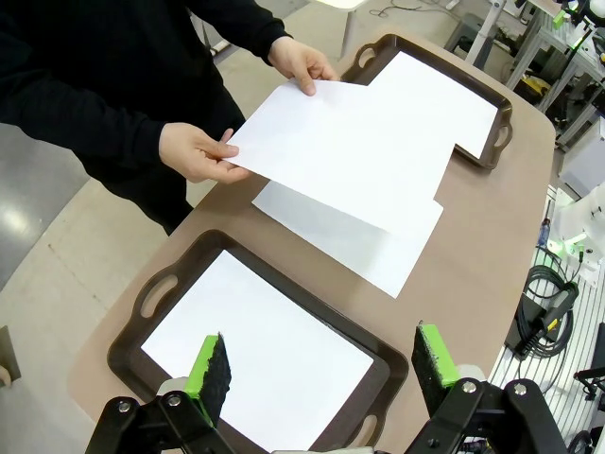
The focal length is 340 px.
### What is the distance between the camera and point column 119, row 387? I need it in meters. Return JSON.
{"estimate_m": 0.452}

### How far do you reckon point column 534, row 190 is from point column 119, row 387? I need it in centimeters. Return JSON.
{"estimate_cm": 92.4}

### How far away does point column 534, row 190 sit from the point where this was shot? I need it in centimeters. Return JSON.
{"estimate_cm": 65.9}

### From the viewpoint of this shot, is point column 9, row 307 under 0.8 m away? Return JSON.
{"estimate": false}

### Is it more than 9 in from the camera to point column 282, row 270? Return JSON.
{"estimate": true}

